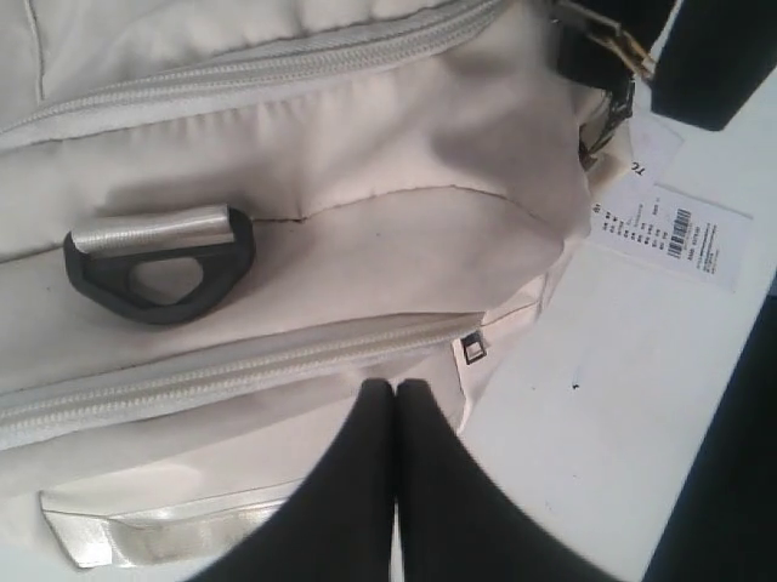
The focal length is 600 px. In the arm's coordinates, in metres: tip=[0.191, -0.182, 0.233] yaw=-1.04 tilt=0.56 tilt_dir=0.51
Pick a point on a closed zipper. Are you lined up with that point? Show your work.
Closed zipper: at (244, 375)
Going straight down, the gripper lands at: (383, 400)
Gap right in the picture ≈ -0.042 m
Gap up in the picture ≈ 0.011 m
Picture right, in the arm's axes = (cos(yaw), sin(yaw)) = (cos(-1.04), sin(-1.04)) = (0.506, -0.862)
Picture up, in the arm's axes = (-sin(yaw), cos(yaw)) = (0.862, 0.506)
Move = gap right × picture right + gap up × picture up = -0.042 × (0.506, -0.862) + 0.011 × (0.862, 0.506) = (-0.012, 0.042) m
Goal = tip + move = (0.191, -0.182) + (-0.012, 0.042) = (0.179, -0.140) m
Length of the move = √((-0.012)² + 0.042²) = 0.044 m
Lined up (within 0.02 m)? 0.044 ≥ 0.02, so no
